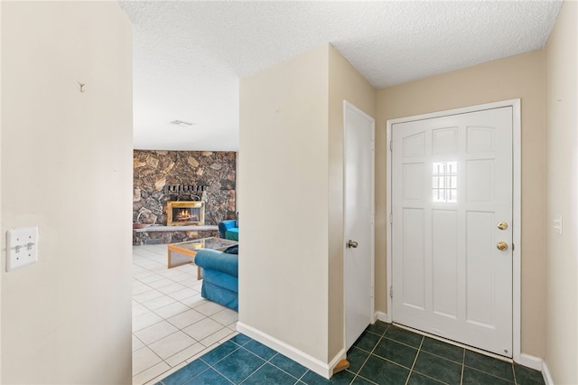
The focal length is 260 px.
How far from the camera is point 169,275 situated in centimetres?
423

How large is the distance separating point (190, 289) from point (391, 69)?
3575mm

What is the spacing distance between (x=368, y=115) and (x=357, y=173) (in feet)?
2.09

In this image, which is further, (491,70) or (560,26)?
(491,70)

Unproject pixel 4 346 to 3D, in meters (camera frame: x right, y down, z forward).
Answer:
(-0.88, 0.47, 0.80)

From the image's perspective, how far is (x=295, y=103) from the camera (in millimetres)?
2084

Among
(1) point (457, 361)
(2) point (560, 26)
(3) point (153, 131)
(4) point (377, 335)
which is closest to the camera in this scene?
(2) point (560, 26)

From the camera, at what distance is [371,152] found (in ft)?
8.65

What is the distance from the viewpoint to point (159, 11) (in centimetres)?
160

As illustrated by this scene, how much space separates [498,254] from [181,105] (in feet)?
12.1

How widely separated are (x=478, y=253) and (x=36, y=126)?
9.54 ft

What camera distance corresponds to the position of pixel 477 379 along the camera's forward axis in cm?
188

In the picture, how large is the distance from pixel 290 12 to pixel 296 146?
0.89 m

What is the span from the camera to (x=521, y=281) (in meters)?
2.03

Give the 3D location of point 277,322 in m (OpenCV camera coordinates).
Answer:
(-0.10, 1.10, 2.21)

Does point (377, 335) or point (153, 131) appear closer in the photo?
point (377, 335)

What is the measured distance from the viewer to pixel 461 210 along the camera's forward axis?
2.27m

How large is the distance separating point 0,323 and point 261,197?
170cm

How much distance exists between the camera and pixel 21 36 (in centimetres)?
86

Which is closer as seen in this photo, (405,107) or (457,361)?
(457,361)

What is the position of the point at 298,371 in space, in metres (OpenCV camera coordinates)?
(0.07, 1.34, 1.95)

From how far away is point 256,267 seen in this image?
2.36 metres

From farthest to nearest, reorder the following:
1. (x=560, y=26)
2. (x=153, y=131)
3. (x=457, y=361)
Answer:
1. (x=153, y=131)
2. (x=457, y=361)
3. (x=560, y=26)
